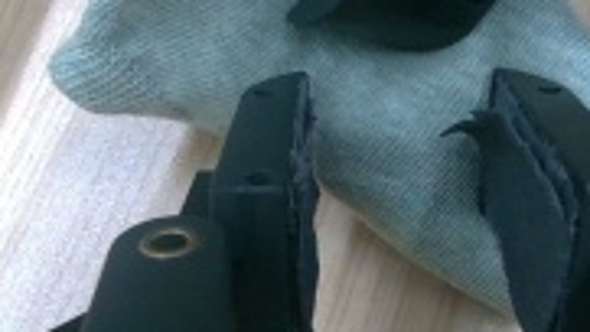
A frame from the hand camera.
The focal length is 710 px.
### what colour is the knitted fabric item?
Pale grey-green

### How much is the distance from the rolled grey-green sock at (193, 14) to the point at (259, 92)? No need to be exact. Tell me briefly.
Straight line: 2 centimetres.

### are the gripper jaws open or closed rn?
The jaws are open, with a clear gap between them.

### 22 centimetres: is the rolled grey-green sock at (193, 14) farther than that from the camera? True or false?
False

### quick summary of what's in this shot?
A black two-jaw gripper with worn padding is over a knitted fabric item on a light wood-grain surface.

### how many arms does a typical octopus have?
Eight

